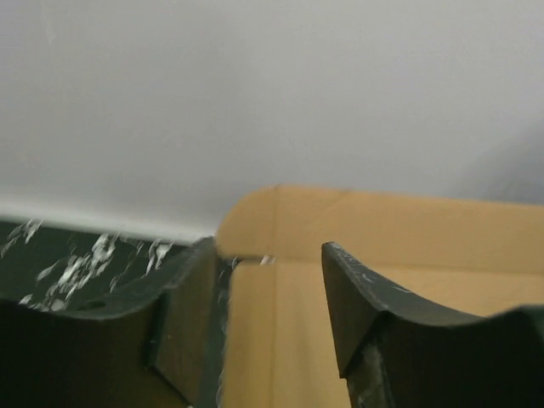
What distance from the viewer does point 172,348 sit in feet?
0.284

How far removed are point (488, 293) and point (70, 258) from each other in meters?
0.454

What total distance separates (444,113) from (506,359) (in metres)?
0.485

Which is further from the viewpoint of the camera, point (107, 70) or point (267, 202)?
point (107, 70)

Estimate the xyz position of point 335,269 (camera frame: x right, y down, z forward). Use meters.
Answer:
(0.022, 0.022, 0.116)

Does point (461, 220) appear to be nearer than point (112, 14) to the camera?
Yes

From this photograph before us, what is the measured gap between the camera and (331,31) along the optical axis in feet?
1.226

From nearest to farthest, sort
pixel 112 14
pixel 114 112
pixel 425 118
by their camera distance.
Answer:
pixel 112 14 → pixel 114 112 → pixel 425 118

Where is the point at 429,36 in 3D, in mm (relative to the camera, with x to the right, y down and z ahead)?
(185, -202, 388)

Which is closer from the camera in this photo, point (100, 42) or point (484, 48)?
point (100, 42)

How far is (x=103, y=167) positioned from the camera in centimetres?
44.3

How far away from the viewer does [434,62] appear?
16.03 inches

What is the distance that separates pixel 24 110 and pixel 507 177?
27.48 inches

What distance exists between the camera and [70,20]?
1.116ft

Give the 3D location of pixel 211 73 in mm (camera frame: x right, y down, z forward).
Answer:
(-73, -157, 387)

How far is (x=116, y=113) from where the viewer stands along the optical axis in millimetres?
403

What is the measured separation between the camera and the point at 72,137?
0.414m

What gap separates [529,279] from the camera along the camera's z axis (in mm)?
277

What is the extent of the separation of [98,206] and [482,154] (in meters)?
0.578

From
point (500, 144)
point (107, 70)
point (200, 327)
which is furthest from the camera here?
point (500, 144)

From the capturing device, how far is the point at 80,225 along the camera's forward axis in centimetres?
46.6

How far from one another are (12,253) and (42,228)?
0.175 ft

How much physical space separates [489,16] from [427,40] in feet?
0.233
